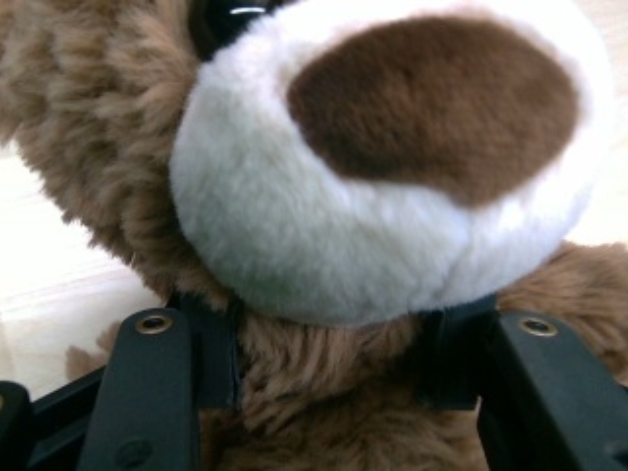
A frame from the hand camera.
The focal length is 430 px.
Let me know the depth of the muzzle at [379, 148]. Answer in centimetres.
around 5.8 centimetres
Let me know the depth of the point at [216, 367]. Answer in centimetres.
around 7.5 centimetres
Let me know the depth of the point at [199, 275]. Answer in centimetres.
around 7.7 centimetres
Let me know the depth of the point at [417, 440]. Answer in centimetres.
around 8.3 centimetres
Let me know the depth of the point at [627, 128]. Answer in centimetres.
around 36.9 centimetres
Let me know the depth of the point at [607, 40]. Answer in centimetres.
around 42.4 centimetres
